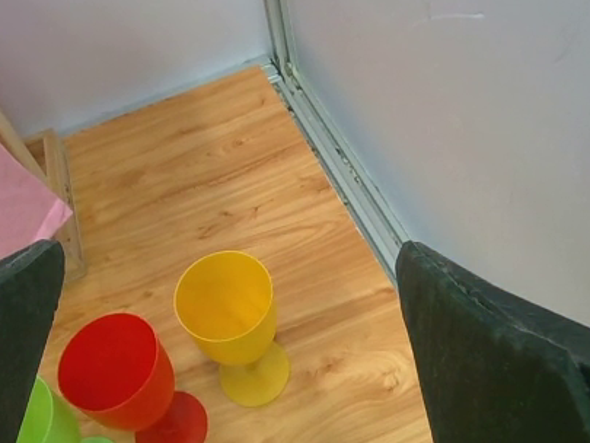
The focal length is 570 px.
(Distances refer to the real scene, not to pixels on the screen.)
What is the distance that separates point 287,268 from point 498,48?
0.364 metres

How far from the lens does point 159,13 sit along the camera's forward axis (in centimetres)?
80.4

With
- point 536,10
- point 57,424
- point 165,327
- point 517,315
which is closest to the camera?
point 517,315

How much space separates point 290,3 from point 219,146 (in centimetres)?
23.6

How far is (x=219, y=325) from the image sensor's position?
0.535m

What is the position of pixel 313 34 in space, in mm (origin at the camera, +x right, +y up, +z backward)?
(26, 257, -765)

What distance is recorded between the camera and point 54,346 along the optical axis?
25.43 inches

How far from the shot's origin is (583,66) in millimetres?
318

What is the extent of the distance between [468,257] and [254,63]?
511mm

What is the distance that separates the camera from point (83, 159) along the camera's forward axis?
82.0 centimetres

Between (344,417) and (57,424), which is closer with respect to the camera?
(57,424)

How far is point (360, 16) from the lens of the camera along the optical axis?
1.935ft

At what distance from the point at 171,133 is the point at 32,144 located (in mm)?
202

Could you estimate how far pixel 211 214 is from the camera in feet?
2.397

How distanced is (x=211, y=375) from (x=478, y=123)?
367 mm

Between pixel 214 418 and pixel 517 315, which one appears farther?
pixel 214 418

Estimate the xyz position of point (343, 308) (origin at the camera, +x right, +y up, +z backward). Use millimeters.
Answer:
(51, -93, -633)

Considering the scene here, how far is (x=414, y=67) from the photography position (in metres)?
0.518

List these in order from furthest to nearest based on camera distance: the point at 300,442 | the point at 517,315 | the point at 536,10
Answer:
1. the point at 300,442
2. the point at 536,10
3. the point at 517,315

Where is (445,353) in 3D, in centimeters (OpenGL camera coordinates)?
(3.0, -2.7, -12.0)

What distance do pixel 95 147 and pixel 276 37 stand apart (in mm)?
333

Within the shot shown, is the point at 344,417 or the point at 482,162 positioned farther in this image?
the point at 344,417

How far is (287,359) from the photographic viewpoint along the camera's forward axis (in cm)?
60.1
